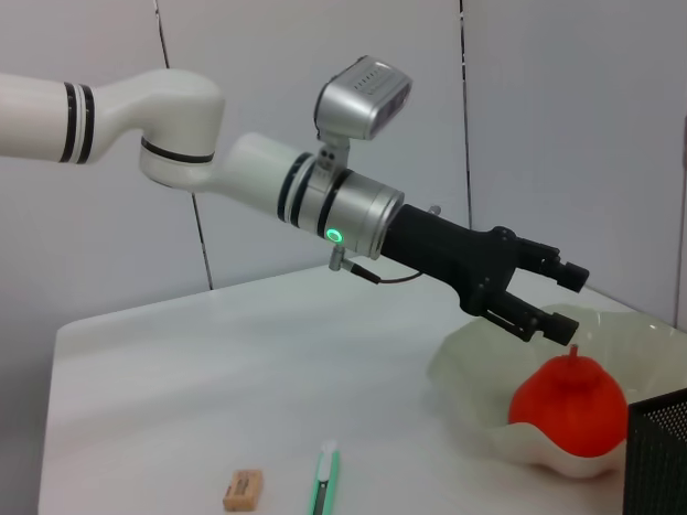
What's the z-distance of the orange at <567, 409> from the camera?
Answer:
0.467 meters.
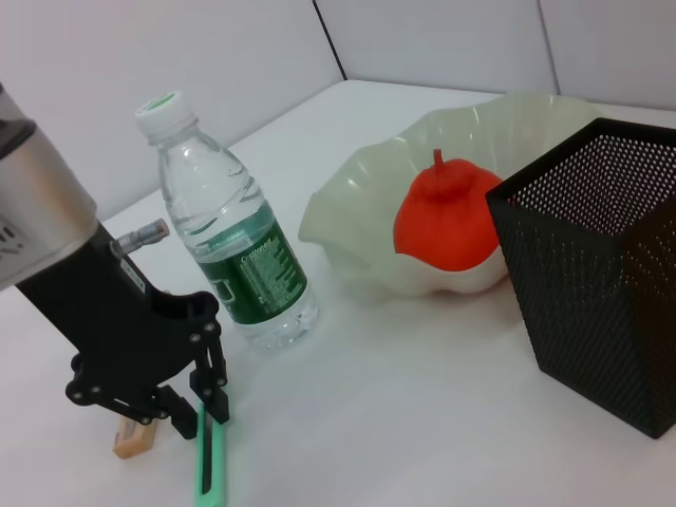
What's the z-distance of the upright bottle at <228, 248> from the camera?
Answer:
0.393 meters.
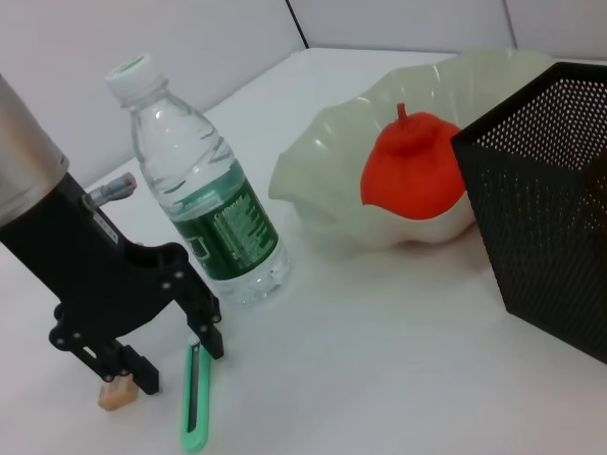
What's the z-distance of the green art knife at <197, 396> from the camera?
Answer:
0.376 meters.
